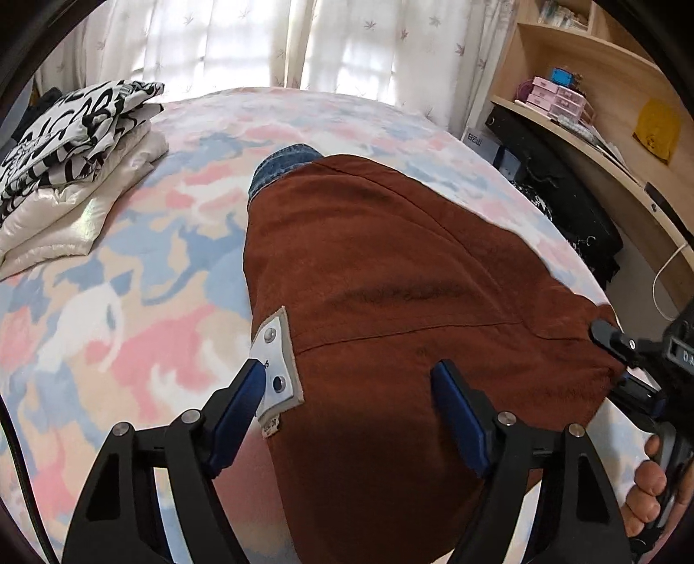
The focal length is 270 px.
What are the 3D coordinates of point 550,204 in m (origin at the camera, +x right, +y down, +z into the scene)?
(0.708, -0.314, 0.691)

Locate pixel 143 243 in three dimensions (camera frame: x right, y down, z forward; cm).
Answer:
(-22.6, -5.7, 23.1)

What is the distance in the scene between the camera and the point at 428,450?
0.089 meters

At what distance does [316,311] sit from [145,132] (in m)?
0.460

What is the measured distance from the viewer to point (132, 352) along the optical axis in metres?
0.160

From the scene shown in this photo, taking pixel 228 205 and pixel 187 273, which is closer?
pixel 187 273

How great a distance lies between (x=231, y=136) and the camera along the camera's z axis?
17.55 inches

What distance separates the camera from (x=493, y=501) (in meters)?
0.040

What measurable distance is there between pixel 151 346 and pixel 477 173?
27.38 inches

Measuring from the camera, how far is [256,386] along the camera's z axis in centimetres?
10.1

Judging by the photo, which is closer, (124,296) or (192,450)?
(192,450)

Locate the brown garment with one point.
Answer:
[391, 278]

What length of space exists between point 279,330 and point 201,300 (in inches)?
5.07

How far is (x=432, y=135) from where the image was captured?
27.17 inches

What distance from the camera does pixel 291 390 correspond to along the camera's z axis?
10.1 centimetres

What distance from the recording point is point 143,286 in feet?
0.652

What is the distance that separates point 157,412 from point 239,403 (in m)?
0.120

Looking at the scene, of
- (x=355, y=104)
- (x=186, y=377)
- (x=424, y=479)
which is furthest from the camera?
(x=355, y=104)
